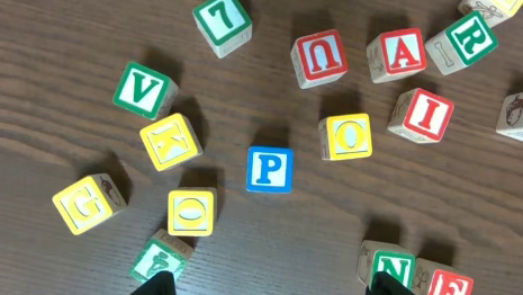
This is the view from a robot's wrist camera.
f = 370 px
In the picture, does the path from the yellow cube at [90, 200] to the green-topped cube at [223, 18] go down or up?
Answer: up
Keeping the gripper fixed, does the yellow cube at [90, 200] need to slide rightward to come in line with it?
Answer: yes
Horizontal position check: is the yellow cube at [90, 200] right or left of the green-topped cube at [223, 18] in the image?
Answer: left
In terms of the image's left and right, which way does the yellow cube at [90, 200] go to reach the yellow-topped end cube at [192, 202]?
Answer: right
